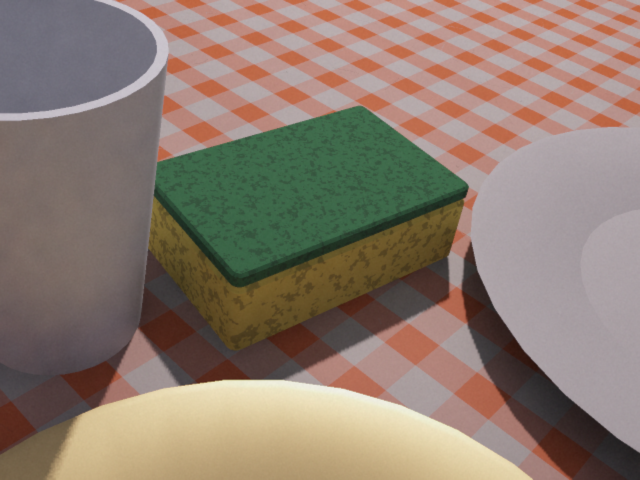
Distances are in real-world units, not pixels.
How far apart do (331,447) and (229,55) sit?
26.9 centimetres

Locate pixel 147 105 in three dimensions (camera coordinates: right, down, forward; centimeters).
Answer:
(-4.4, -3.4, 19.0)

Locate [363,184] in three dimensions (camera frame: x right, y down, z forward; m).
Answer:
(0.016, -0.020, 0.274)

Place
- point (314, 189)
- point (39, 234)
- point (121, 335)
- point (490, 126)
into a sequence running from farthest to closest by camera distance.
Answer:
point (490, 126) → point (314, 189) → point (121, 335) → point (39, 234)

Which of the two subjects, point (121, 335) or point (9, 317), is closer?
point (9, 317)

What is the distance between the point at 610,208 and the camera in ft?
1.096

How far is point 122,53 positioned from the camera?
0.732ft

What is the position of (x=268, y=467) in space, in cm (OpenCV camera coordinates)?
(-1.4, 6.3, 20.7)

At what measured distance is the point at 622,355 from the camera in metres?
0.263

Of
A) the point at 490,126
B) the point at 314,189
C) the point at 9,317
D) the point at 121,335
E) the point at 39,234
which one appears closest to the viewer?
the point at 39,234

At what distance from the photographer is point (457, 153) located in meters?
0.367

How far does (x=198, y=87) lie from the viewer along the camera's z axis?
1.273 feet

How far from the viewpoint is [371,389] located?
9.73 inches

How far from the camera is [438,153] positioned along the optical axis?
0.365m

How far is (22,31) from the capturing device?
22.4 centimetres

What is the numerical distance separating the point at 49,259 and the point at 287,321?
0.088m

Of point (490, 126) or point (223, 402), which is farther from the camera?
point (490, 126)

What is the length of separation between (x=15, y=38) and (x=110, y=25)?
3.0cm

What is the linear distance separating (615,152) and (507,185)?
2.85 inches

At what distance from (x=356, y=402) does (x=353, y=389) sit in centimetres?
2.5

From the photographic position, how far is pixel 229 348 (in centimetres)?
25.1

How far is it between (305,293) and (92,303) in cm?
7.1

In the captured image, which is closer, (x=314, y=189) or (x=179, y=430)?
(x=179, y=430)
